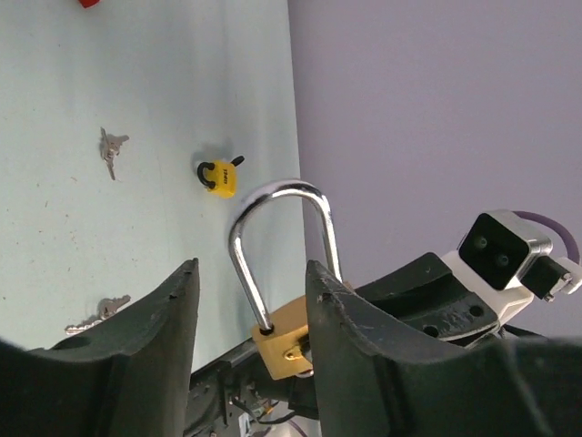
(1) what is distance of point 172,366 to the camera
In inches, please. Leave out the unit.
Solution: 3.8
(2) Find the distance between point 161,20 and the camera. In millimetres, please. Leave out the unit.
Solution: 471
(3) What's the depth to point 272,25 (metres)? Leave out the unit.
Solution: 0.765
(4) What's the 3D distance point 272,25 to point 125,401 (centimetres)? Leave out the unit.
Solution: 81.2
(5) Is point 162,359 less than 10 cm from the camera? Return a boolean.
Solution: true
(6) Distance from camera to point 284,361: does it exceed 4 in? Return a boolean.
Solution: true
